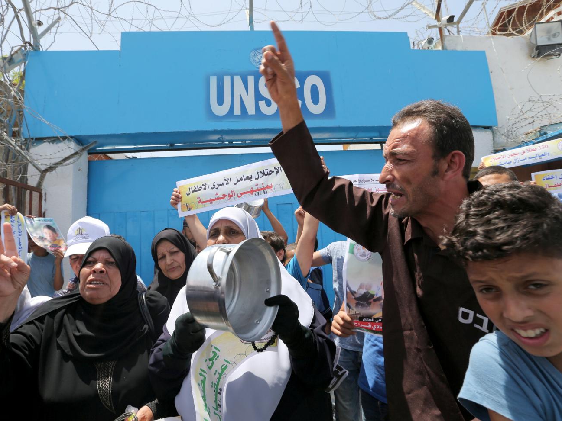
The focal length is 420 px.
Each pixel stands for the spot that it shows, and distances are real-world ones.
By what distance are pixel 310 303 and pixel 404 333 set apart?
702 mm

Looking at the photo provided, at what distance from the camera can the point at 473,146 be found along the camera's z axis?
1420mm

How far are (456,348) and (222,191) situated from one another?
271 centimetres

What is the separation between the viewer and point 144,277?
5.41 meters

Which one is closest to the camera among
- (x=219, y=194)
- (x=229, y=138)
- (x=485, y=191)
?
(x=485, y=191)

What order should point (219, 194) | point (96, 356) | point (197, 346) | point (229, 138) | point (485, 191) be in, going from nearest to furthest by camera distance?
1. point (485, 191)
2. point (197, 346)
3. point (96, 356)
4. point (219, 194)
5. point (229, 138)

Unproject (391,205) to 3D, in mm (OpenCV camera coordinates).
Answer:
(358, -16, 1364)

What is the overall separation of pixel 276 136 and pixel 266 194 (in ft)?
7.06

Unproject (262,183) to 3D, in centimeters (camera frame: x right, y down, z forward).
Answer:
(-16, -23, 362)

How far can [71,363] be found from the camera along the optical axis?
2.04 m

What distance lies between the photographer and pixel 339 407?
285 cm

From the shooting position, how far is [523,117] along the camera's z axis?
6.14 meters

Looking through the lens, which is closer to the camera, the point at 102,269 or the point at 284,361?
the point at 284,361

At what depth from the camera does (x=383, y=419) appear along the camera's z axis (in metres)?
2.07

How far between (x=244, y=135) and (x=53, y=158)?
246cm

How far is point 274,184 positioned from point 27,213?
3225mm

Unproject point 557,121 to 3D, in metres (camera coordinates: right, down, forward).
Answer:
(4.06, -1.32, 6.22)

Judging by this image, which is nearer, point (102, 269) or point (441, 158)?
point (441, 158)

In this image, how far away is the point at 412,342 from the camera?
1.26 m

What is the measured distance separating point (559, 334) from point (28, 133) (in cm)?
594

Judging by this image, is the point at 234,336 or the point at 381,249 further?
the point at 234,336

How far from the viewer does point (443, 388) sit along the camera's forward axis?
1179 millimetres

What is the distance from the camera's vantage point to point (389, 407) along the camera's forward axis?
4.38ft
